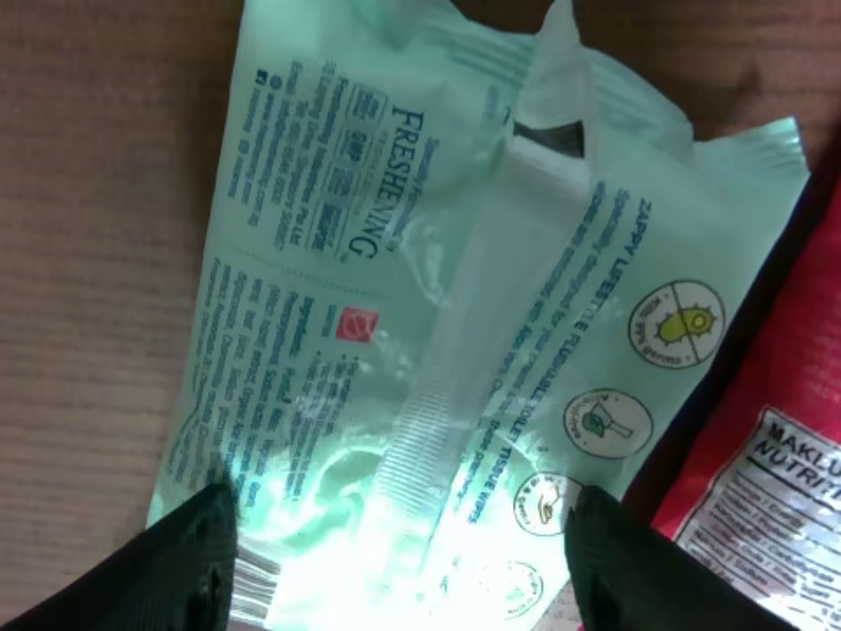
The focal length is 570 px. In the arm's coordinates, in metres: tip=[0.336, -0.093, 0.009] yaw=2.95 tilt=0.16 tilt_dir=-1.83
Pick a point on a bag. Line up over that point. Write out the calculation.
Bag: pixel (806, 507)
Where the gripper would land: (391, 513)
Gap right in the picture ~ 0.064 m
Gap up in the picture ~ 0.006 m
Picture right, in the arm's axes = (cos(yaw), sin(yaw)) = (cos(2.95), sin(2.95)) = (-0.982, 0.190)
Picture up, in the arm's axes = (-sin(yaw), cos(yaw)) = (-0.190, -0.982)
Move = gap right * picture right + gap up * picture up = 0.064 * (-0.982, 0.190) + 0.006 * (-0.190, -0.982) = (-0.064, 0.006) m
New position = tip + move = (0.336, -0.093) + (-0.064, 0.006) = (0.272, -0.087) m
Length of the move = sqrt((-0.064)**2 + 0.006**2) = 0.064 m
Lined up before moving (within 0.02 m)? 0.064 >= 0.02, so no
